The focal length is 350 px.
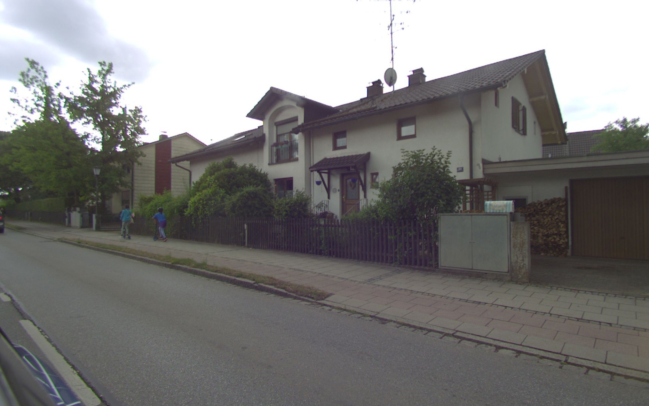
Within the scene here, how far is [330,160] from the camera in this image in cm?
1470

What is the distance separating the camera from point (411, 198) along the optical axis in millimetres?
7723

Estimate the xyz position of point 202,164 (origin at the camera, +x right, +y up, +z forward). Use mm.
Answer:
(-8061, 2447, 22806)

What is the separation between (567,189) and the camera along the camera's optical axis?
10488mm

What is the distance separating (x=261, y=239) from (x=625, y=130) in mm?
26944

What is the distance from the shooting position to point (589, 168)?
9642 mm

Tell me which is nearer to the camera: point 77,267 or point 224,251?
point 77,267

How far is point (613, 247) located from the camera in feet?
32.6

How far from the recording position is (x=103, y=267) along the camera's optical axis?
347 inches

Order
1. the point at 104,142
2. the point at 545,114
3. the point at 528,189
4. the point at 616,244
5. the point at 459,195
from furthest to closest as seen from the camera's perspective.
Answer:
the point at 104,142 → the point at 545,114 → the point at 528,189 → the point at 616,244 → the point at 459,195

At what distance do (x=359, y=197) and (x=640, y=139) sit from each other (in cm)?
2177

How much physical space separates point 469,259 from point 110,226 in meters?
29.5

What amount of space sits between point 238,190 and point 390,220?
8.69m

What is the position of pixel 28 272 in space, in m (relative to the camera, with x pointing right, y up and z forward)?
(-7.08, -1.61, 8.23)

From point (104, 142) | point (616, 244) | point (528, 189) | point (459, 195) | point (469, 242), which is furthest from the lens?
point (104, 142)

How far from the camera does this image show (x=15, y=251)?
12546 mm

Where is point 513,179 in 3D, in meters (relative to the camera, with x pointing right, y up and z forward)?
(6.25, 0.75, 11.54)

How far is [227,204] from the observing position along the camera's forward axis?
12.9 meters

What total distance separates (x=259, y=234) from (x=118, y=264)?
4.03 meters

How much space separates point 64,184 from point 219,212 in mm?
19365

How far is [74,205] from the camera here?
28.7 m

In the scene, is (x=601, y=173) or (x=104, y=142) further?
(x=104, y=142)

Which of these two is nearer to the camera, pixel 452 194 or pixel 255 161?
pixel 452 194
